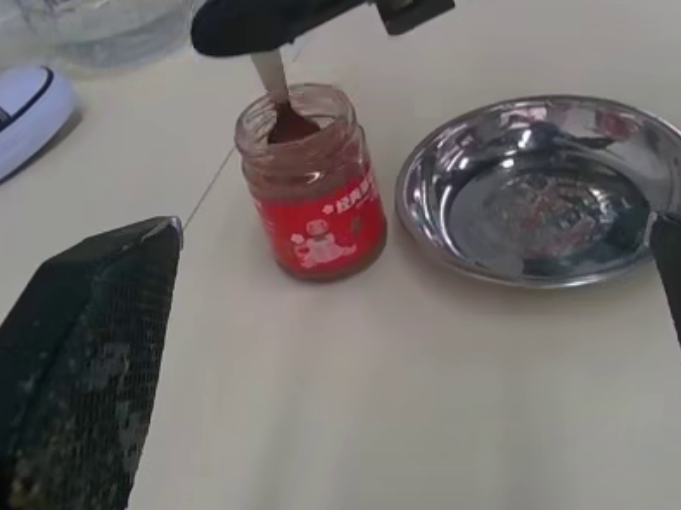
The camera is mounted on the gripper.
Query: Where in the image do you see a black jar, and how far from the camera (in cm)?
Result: not visible
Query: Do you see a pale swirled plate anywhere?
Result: no
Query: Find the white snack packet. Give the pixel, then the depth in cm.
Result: not found
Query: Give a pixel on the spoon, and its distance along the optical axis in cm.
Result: <273, 92>, 29.7 cm
